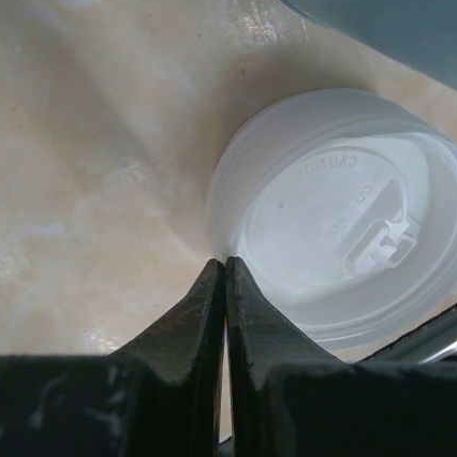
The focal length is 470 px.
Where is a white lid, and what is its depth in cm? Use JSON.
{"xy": [347, 202], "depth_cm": 15.0}
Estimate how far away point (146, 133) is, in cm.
16.6
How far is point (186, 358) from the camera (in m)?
0.073
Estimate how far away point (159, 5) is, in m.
0.145
